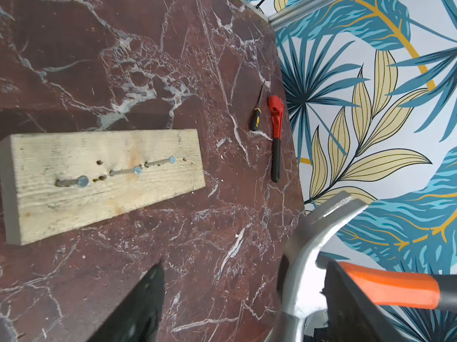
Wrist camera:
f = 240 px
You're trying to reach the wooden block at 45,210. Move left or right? left
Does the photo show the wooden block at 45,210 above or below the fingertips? above
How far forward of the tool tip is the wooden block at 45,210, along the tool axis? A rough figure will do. 8 centimeters
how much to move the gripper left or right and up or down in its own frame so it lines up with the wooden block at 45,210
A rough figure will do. left 16 centimeters; down 5 centimeters
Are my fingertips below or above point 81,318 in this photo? above
